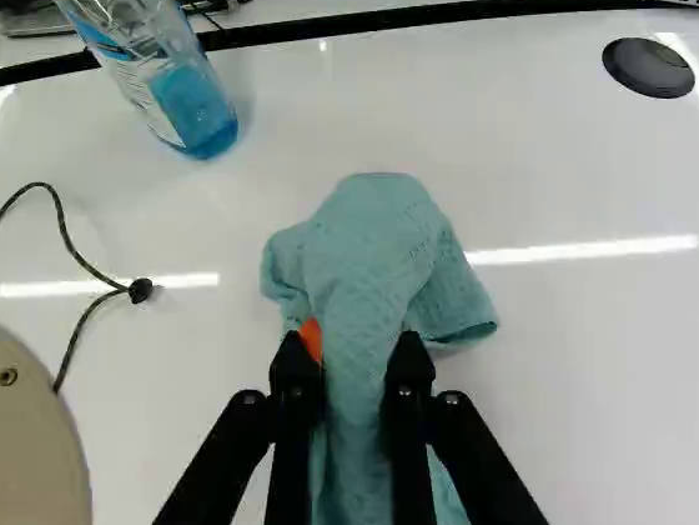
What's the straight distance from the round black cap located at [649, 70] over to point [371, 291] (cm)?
about 39.3 centimeters
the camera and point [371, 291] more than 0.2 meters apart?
no
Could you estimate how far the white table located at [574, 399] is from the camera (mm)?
about 187 millimeters
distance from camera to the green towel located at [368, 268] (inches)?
about 4.8 inches
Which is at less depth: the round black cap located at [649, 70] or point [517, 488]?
point [517, 488]
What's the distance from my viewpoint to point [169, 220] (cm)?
about 25.3 centimeters
